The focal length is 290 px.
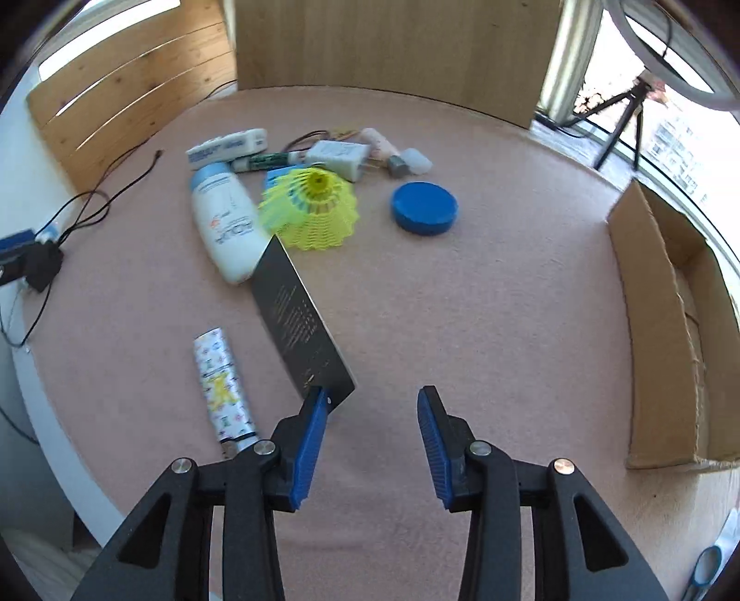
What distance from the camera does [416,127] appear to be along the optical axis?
11.31 inches

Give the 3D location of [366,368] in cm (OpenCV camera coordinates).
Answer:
(-0.3, 2.8, 16.5)

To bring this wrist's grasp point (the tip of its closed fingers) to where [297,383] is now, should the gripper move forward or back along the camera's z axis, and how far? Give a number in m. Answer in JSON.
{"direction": "forward", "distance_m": 0.029}

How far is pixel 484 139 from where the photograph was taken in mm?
282

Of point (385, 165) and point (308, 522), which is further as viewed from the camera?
point (385, 165)

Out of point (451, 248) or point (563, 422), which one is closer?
point (563, 422)

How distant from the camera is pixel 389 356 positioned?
0.168 meters

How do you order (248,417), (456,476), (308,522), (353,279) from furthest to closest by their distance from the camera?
1. (353,279)
2. (248,417)
3. (308,522)
4. (456,476)

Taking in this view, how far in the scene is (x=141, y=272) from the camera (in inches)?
7.87

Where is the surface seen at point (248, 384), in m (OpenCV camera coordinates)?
(-0.075, 0.039, 0.161)

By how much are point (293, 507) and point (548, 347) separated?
0.180 meters

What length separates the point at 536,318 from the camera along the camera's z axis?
178mm

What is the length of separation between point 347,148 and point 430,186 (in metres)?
0.085

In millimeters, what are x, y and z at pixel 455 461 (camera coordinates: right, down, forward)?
(24, 40, 72)

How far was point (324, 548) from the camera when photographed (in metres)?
0.120

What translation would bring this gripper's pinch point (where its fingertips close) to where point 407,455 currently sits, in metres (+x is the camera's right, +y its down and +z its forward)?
(0.018, 0.037, 0.014)

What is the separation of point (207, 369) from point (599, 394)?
26.7cm

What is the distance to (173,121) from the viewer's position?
0.364 metres

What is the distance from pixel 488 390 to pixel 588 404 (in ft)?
0.270

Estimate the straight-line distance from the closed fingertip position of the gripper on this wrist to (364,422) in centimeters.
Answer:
3.1

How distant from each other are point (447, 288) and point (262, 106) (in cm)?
42.7

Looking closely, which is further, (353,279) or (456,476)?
(353,279)

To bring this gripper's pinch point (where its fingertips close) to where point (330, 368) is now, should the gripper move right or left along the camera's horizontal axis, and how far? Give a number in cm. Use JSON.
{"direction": "left", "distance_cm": 2.1}

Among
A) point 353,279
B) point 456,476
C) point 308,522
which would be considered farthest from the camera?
point 353,279

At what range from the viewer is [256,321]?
0.584ft

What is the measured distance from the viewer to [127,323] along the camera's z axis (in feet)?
0.584

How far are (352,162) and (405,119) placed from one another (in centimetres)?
15.7
